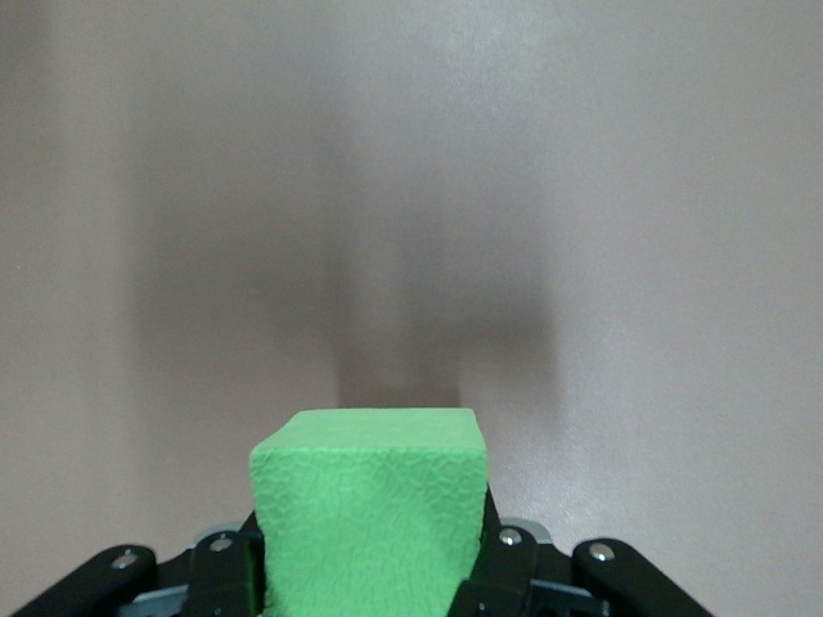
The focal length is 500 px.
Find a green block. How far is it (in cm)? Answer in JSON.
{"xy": [369, 495], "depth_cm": 11.9}
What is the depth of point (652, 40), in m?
0.251
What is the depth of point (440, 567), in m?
0.119
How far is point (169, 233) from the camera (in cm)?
28.1
